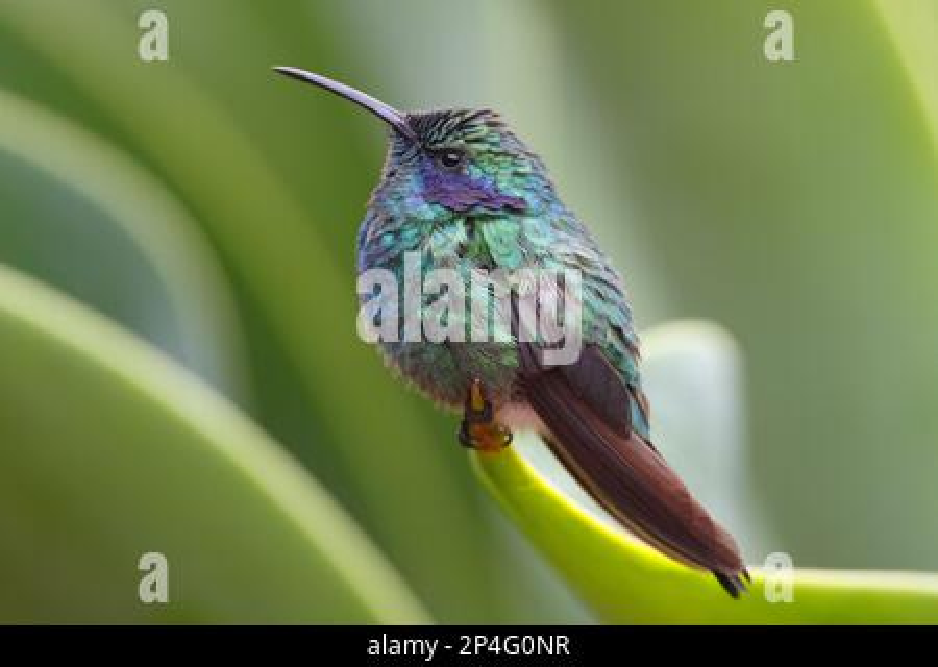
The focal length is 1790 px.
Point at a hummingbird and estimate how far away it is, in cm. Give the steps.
Pixel: (509, 376)
Endpoints: (292, 67), (734, 597)
Size in pixels = √((734 - 292)² + (597 - 67)²) = 690 px
True size ≈ 9.5 cm
Distance from the camera = focal length · true size / size in pixels = 1790 · 9.5 / 690 = 24.6 cm
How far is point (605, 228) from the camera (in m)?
0.244
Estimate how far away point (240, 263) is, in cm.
25.4
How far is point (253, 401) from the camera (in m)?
0.250
